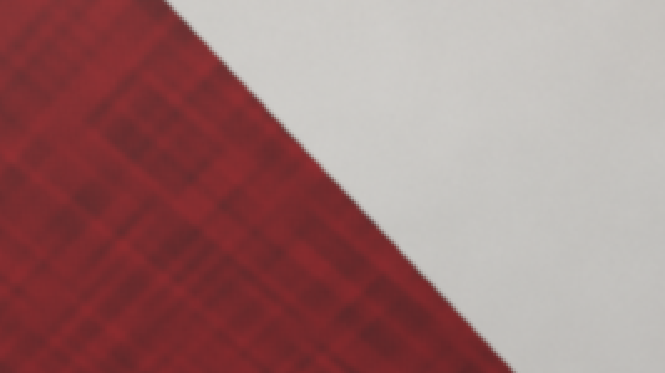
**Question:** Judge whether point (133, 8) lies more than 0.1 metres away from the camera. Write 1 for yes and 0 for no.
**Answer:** 1

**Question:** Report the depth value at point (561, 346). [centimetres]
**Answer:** 19.8

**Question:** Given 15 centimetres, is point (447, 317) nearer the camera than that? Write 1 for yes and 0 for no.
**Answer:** 0

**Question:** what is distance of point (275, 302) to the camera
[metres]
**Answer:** 0.202

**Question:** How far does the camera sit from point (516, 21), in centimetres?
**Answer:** 17.2

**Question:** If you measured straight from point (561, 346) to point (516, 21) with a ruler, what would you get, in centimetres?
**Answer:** 6.7

